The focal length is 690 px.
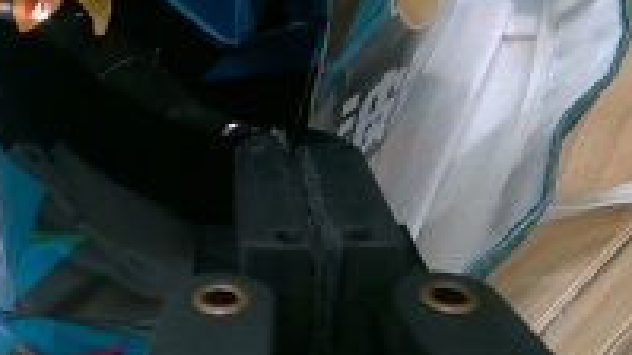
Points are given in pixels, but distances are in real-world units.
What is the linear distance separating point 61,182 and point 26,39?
2.8 cm

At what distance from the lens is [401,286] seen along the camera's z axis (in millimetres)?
77

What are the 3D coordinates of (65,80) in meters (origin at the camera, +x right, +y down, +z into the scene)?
(-0.038, -0.014, 0.099)

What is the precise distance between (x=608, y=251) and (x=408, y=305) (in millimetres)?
195

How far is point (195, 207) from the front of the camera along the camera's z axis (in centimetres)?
11.8

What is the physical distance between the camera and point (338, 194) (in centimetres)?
9.2

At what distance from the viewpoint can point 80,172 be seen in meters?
0.111

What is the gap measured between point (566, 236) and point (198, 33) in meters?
0.190

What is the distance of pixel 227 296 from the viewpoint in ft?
0.241

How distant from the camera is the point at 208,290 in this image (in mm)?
73

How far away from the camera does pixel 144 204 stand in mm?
116

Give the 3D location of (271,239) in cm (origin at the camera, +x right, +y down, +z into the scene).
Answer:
(-0.5, 0.7, 8.1)

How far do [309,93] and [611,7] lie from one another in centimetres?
11.7

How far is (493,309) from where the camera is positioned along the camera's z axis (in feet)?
0.241

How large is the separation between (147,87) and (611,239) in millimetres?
197

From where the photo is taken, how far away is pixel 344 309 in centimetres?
8.2

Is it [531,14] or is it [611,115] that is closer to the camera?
[531,14]

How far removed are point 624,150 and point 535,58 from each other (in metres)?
0.094

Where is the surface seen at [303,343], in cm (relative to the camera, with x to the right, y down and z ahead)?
(-0.2, 2.0, 8.4)
